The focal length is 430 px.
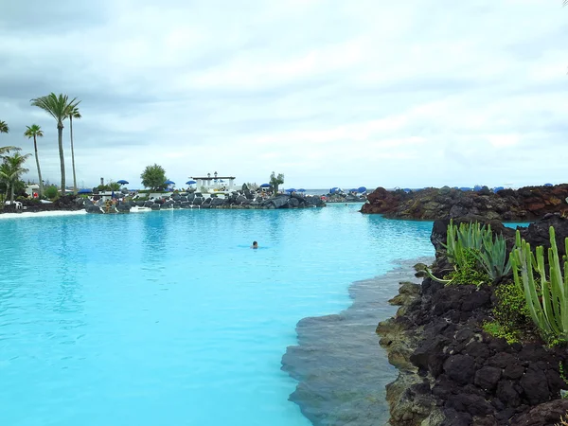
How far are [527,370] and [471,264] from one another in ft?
14.7

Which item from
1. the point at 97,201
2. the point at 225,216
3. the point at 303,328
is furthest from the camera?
the point at 97,201

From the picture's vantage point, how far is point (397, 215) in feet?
153

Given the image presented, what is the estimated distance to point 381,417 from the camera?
232 inches

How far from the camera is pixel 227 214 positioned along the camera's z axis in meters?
52.3

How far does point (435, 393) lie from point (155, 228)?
1257 inches

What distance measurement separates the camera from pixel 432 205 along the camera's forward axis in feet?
145

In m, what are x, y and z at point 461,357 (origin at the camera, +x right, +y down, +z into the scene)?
(2.27, 1.84, 5.46)

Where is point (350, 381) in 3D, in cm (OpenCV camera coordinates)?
(112, 281, 716)

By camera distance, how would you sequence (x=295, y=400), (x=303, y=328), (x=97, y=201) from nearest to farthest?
(x=295, y=400) < (x=303, y=328) < (x=97, y=201)

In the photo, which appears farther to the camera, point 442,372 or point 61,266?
point 61,266

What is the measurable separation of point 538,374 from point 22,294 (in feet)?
48.3

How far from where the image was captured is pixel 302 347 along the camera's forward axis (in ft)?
29.3

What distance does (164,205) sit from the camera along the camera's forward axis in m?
60.5

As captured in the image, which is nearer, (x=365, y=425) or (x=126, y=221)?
(x=365, y=425)

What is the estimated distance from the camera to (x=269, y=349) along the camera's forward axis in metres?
9.08

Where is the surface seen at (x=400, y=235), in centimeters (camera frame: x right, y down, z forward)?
(837, 159, 3066)

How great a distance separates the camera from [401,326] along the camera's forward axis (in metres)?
9.14

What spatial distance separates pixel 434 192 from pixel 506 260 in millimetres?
40836

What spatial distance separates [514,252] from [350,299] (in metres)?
7.08

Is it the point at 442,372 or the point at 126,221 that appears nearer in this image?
the point at 442,372

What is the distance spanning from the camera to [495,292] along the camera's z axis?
727 centimetres

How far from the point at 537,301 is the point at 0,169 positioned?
200 feet
